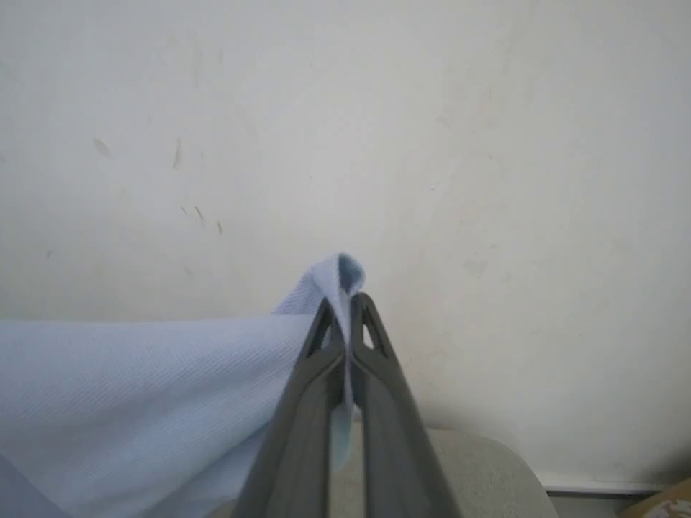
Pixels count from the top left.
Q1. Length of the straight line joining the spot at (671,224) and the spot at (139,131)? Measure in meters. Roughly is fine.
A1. 0.48

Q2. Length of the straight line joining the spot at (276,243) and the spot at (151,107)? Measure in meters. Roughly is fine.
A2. 0.15

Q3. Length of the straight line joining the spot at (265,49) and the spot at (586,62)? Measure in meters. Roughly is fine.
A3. 0.23

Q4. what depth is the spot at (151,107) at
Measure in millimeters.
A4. 270

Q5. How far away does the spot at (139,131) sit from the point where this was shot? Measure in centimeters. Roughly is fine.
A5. 28

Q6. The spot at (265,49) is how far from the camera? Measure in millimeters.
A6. 247

